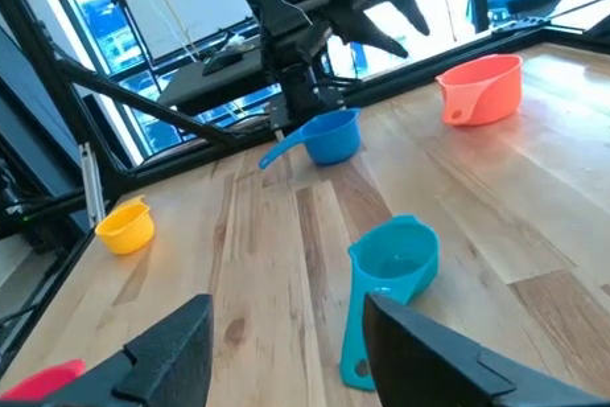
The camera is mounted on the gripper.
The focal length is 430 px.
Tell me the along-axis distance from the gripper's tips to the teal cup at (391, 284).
16.0 cm along the approach axis.

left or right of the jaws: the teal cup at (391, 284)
I'd say right.

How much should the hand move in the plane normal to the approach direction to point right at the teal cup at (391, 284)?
Shift 8.1 cm to the right and 7.3 cm down.

